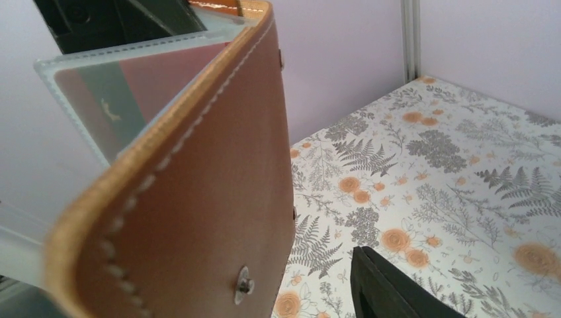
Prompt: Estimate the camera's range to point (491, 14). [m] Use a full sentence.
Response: Seen from the camera, point (491, 14) lies at a depth of 0.534 m.

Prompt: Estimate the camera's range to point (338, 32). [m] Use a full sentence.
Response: Seen from the camera, point (338, 32) lies at a depth of 0.652 m.

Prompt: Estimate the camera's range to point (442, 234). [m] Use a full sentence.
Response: Seen from the camera, point (442, 234) lies at a depth of 0.430 m.

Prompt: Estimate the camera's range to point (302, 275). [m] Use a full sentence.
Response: Seen from the camera, point (302, 275) lies at a depth of 0.454 m.

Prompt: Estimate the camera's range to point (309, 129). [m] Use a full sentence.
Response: Seen from the camera, point (309, 129) lies at a depth of 0.766 m.

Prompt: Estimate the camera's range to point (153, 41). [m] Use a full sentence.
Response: Seen from the camera, point (153, 41) lies at a depth of 0.118 m.

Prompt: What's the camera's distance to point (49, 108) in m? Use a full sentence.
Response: The distance between the camera and point (49, 108) comes out to 0.520 m.

